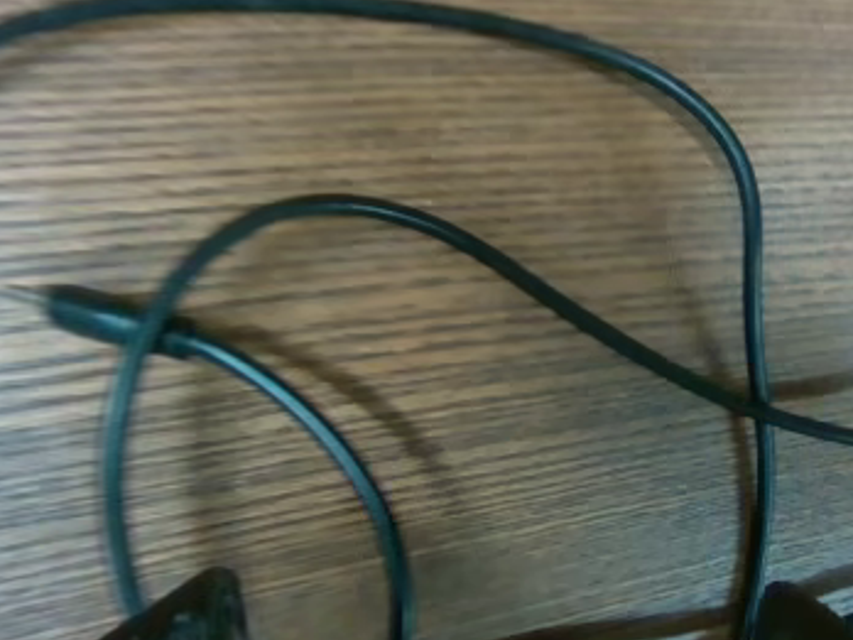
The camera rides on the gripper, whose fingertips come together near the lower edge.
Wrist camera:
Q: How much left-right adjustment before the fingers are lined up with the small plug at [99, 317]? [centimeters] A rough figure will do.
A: left: 6
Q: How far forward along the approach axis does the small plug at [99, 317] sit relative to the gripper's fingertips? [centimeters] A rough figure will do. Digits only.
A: 4
